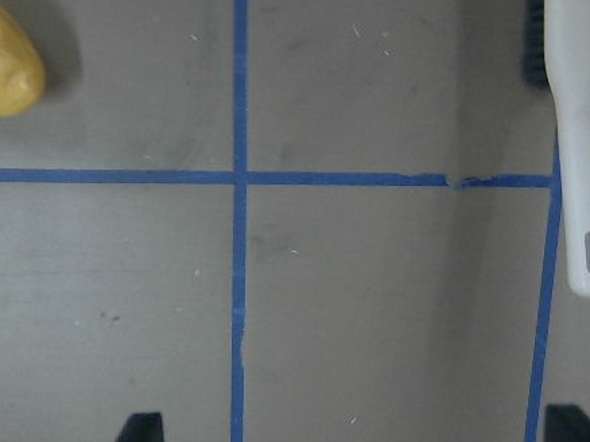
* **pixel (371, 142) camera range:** 453 mm
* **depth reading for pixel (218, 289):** 476 mm
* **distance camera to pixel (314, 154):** 454 mm
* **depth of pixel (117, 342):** 483 mm
